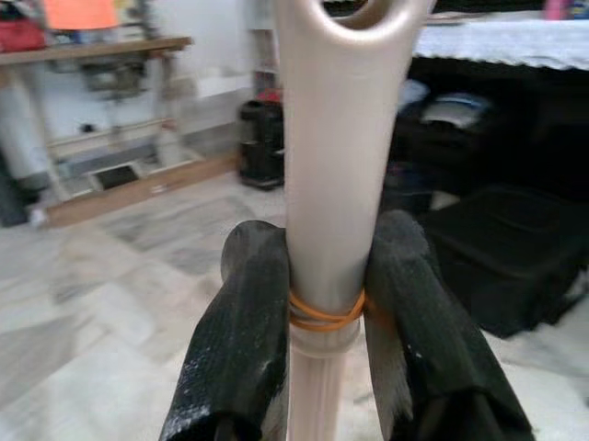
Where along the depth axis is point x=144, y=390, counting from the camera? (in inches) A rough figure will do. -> 36 in.
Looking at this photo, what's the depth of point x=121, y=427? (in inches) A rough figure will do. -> 34 in.
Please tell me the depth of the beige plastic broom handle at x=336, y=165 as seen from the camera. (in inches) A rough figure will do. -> 3 in.
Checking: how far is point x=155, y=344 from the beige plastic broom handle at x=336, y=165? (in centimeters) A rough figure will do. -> 110 cm.
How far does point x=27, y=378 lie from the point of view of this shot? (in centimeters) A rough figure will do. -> 97 cm.
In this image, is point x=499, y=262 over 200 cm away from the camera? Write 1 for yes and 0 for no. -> 0
